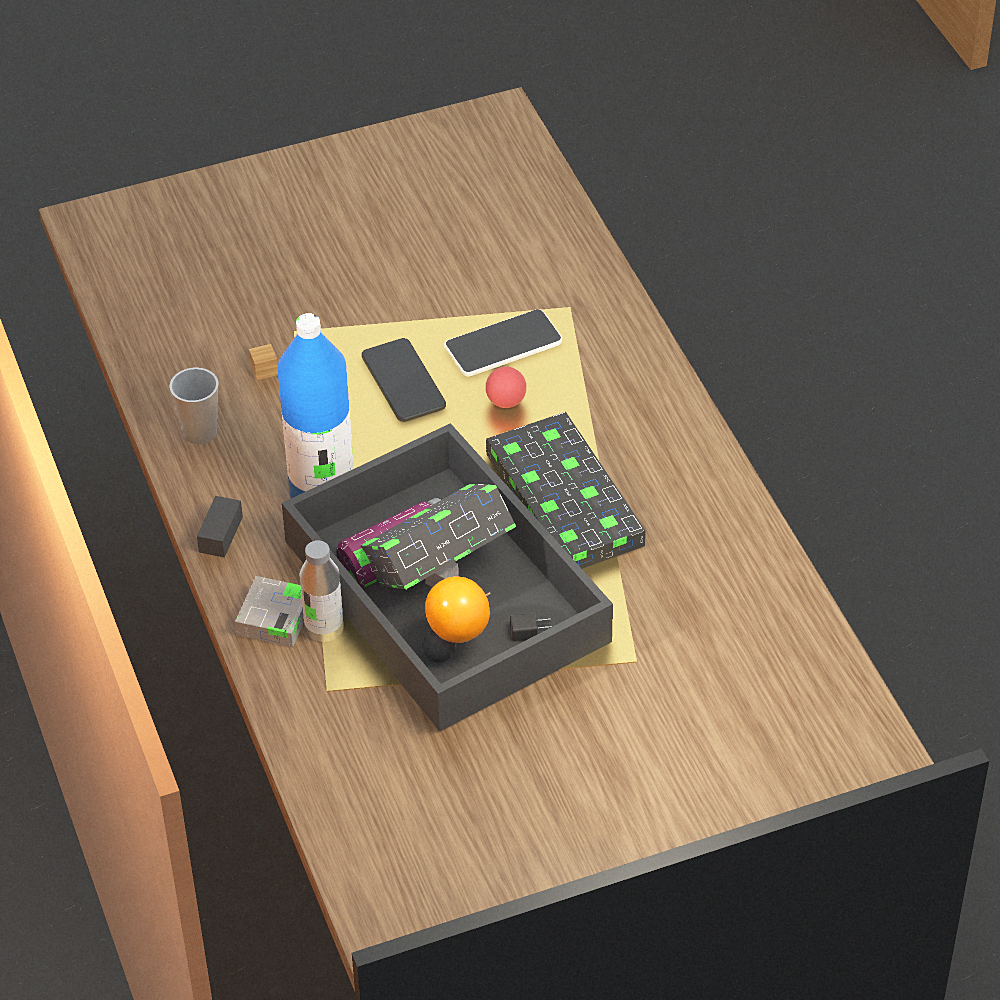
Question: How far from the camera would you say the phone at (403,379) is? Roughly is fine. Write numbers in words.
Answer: thirteen feet

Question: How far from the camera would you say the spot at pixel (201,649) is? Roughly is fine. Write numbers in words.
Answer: fifteen feet

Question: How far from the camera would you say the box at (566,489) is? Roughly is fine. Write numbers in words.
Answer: twelve feet

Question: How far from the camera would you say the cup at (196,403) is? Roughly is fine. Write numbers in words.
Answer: twelve feet

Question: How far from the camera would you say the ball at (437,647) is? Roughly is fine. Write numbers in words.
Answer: twelve feet

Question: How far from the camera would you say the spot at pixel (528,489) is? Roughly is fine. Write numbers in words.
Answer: twelve feet

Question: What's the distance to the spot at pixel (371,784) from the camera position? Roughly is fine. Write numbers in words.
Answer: eleven feet

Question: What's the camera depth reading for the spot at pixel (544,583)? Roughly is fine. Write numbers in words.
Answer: twelve feet

